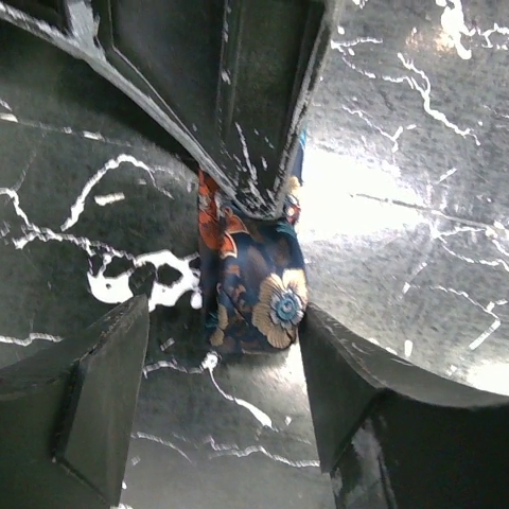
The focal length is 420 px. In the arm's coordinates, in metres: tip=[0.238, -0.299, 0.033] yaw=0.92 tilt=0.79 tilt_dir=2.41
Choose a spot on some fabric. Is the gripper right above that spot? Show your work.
Fabric: pixel (253, 278)
Going straight down, the gripper lands at: (225, 312)
Gap right in the picture ≈ 0.008 m
Gap up in the picture ≈ 0.014 m
Picture right, in the arm's axes = (cos(yaw), sin(yaw)) = (cos(0.92), sin(0.92)) = (0.606, 0.796)
Picture up, in the arm's axes = (-sin(yaw), cos(yaw)) = (-0.796, 0.606)
Move = gap right × picture right + gap up × picture up = 0.008 × (0.606, 0.796) + 0.014 × (-0.796, 0.606) = (-0.006, 0.015) m
New position = tip + move = (0.238, -0.299) + (-0.006, 0.015) = (0.232, -0.284) m
Length of the move = √((-0.006)² + 0.015²) = 0.016 m
Lined up (within 0.02 m)? 0.016 < 0.02, so yes
